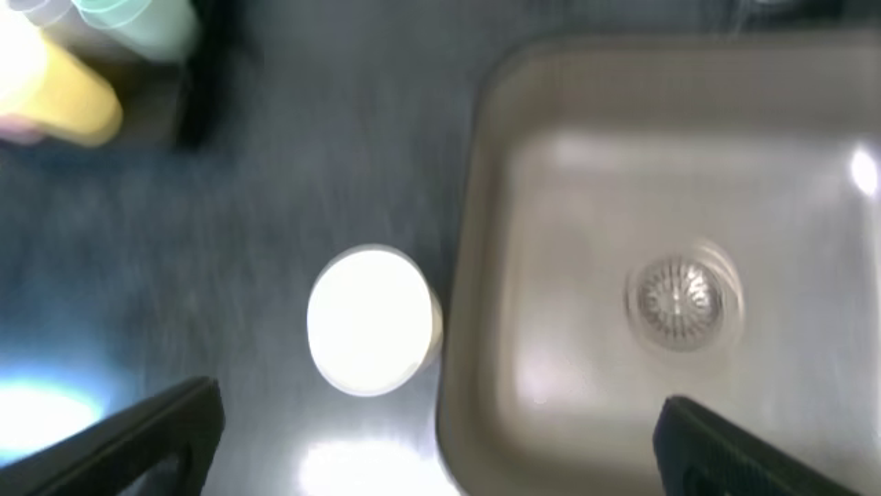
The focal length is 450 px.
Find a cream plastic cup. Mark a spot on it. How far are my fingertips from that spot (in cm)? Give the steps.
Where the fingertips would meet: at (440, 412), depth ≈ 9.7 cm
Cream plastic cup: at (375, 318), depth ≈ 26.4 cm
Forward = object depth - fingertip depth = 26.4 - 9.7 = 16.7 cm
Right of the fingertips ≈ -3.7 cm
Down from the fingertips ≈ 0.4 cm
Total distance = √(forward² + right² + down²) = √(16.7² + (-3.7)² + 0.4²) = 17.1 cm
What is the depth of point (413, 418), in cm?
33.2
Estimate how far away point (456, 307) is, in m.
0.36
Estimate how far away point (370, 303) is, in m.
0.27
